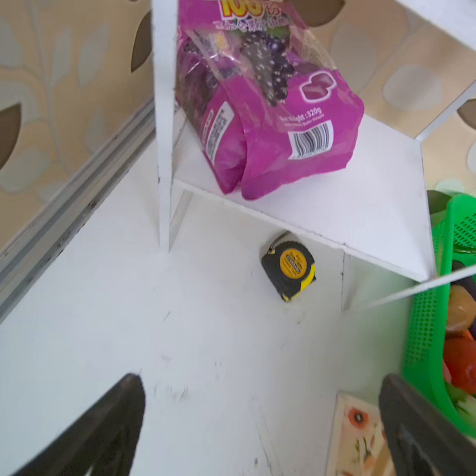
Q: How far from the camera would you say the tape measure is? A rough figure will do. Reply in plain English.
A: Around 15 inches.
